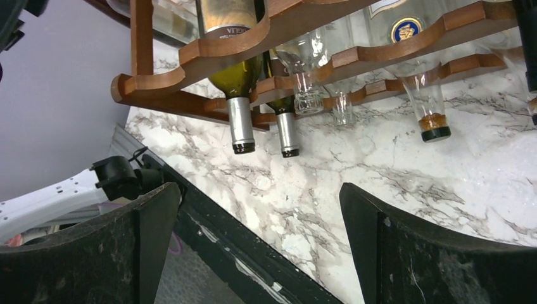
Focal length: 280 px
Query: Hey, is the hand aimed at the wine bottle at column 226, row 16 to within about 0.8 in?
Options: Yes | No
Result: No
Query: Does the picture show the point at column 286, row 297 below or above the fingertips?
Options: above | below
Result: below
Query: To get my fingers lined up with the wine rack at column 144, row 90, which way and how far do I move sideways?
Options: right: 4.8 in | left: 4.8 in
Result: left: 4.8 in
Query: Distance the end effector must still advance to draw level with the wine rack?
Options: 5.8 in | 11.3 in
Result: 5.8 in
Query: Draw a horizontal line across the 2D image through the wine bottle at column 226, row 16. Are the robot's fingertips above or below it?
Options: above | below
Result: below
